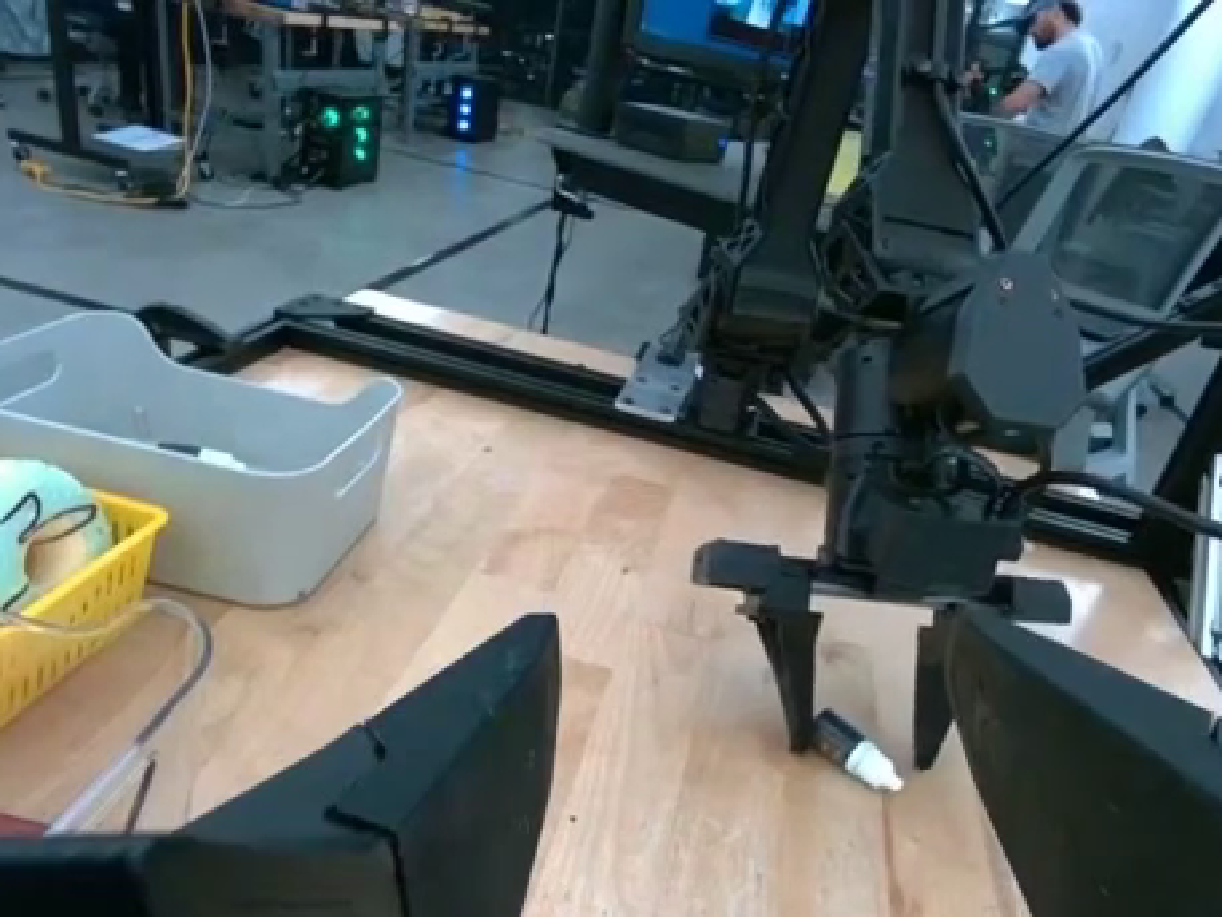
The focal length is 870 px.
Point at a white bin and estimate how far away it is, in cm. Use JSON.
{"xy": [65, 397], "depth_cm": 48.5}
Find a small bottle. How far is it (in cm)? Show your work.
Position in the image: (843, 747)
Edge pixels: (815, 724), (903, 785)
Apparent size = √((903 − 815)² + (785 − 724)²) = 107 px
Real size ≈ 4.9 cm
Distance = focal length × real size ÷ apparent size = 870 × 4.9 ÷ 107 = 39.8 cm
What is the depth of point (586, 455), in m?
0.651
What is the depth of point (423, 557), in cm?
49.9
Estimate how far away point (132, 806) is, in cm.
32.3
